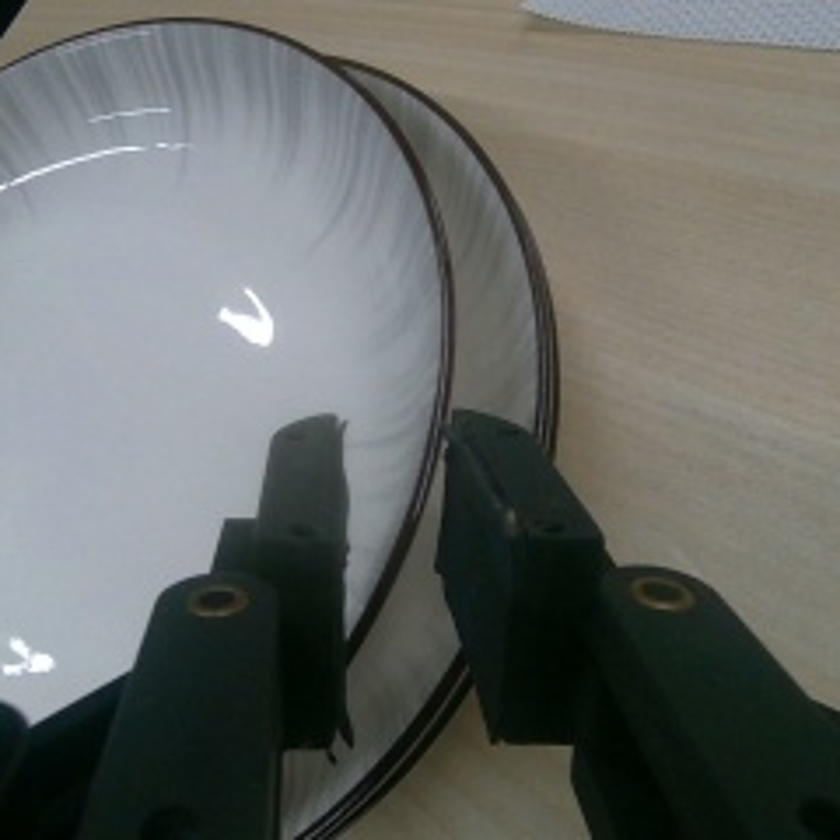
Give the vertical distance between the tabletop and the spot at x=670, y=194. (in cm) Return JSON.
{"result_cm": 0.0}
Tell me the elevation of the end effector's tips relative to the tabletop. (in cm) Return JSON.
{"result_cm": 5.0}
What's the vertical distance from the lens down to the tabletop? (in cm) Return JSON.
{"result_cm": 14.8}
